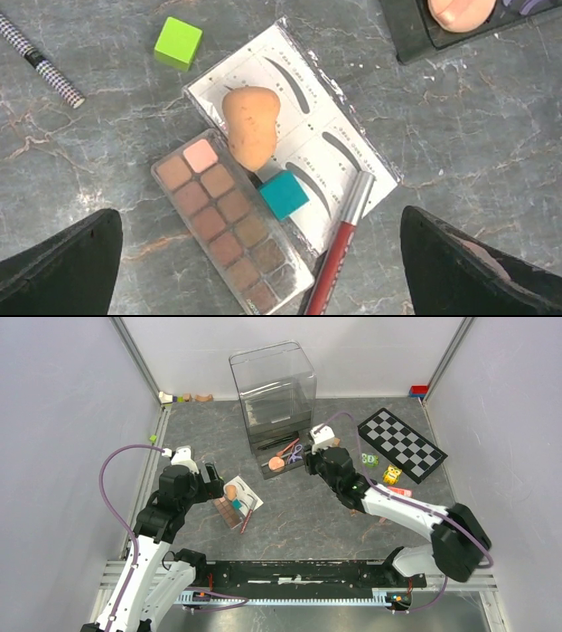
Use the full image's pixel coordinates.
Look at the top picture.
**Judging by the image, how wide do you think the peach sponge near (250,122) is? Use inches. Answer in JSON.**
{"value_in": 1.3}

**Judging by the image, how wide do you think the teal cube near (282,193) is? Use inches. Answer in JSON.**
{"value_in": 1.0}

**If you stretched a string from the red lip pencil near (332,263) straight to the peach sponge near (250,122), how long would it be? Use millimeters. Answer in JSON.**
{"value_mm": 116}

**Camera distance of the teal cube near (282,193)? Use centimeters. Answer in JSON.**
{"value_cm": 32.1}

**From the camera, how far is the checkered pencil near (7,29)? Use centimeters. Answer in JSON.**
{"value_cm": 30.8}

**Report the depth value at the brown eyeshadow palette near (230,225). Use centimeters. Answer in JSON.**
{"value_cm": 33.2}

